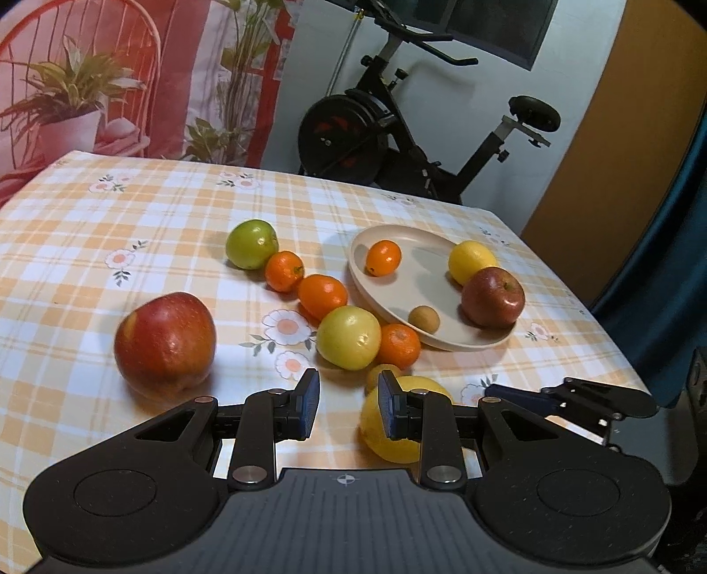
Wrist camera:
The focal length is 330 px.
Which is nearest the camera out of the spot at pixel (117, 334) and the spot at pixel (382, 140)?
the spot at pixel (117, 334)
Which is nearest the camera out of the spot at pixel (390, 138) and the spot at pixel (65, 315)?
the spot at pixel (65, 315)
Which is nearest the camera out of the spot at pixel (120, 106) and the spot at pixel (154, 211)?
the spot at pixel (154, 211)
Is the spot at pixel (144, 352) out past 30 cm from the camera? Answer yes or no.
no
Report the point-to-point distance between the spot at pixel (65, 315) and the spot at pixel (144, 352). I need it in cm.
12.3 cm
